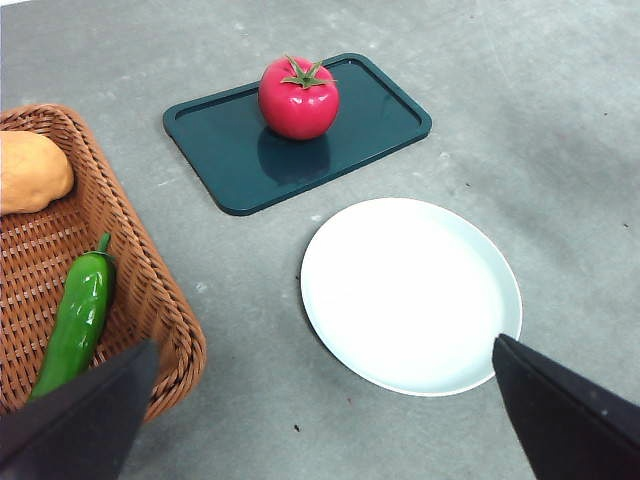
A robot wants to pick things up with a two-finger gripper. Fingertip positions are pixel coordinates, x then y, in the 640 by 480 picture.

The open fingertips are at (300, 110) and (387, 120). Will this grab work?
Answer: No

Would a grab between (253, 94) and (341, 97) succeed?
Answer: Yes

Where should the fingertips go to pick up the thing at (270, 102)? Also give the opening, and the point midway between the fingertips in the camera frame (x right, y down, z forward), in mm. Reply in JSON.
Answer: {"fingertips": [[253, 96], [342, 105]], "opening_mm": 90, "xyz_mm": [-30, -142, 462]}

